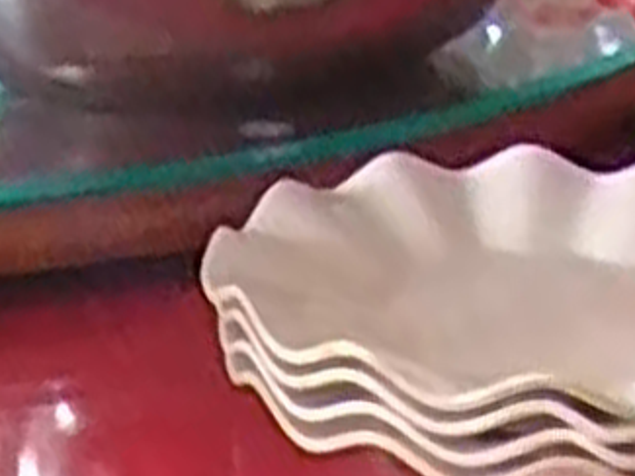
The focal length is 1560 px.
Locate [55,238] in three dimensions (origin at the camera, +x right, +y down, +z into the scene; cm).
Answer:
(-9.5, 0.0, 56.4)

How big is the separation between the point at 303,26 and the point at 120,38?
7.2 centimetres

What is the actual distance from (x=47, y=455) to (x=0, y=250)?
20.4cm

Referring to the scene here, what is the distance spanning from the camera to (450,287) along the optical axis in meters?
0.522

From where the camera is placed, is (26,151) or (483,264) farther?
(26,151)

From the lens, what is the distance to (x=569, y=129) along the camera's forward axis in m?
0.660

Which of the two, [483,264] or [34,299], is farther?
[34,299]

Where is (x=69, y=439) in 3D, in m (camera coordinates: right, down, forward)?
(-0.116, 0.095, 0.730)

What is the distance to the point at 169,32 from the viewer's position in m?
0.587

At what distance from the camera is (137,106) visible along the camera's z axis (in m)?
0.651

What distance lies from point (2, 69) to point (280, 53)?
0.440ft

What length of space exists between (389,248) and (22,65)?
8.48 inches

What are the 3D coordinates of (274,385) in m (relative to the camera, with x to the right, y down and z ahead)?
(-0.012, 0.040, 0.423)

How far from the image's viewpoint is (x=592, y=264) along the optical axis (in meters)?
0.510

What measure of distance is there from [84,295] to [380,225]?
0.142m

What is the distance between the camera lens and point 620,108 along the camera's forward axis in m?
0.664

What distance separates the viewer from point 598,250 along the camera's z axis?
0.513m

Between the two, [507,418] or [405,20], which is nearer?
[507,418]

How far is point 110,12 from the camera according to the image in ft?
1.929

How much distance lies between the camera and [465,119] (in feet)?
2.088

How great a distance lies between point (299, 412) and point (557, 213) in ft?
0.490

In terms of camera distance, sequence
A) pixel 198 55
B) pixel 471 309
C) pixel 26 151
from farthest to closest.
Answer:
pixel 26 151, pixel 198 55, pixel 471 309

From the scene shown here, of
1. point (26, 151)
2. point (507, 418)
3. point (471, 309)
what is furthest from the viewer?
point (26, 151)
